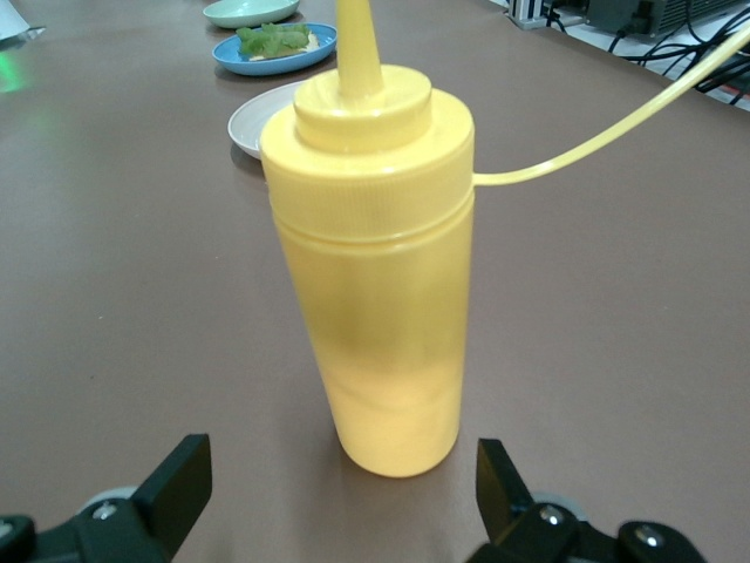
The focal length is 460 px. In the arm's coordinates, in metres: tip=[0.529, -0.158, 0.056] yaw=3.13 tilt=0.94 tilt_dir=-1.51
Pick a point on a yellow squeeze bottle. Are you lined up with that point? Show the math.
Yellow squeeze bottle: at (373, 270)
Where the gripper would land if it went straight down: (367, 511)
Gap right in the image ~ 0.018 m
Gap up in the image ~ 0.014 m
Image right, in the arm's axes = (cos(yaw), sin(yaw)) = (cos(3.13), sin(3.13)) = (-1.000, 0.012)
Image up, in the arm's axes = (-sin(yaw), cos(yaw)) = (-0.012, -1.000)
Move = gap right * image right + gap up * image up = 0.018 * (-1.000, 0.012) + 0.014 * (-0.012, -1.000) = (-0.018, -0.014) m
New position = tip + move = (0.529, -0.158) + (-0.018, -0.014) = (0.511, -0.172) m
Distance to move = sqrt((-0.018)**2 + (-0.014)**2) = 0.023 m
Lined up (within 0.02 m)? 0.023 >= 0.02, so no
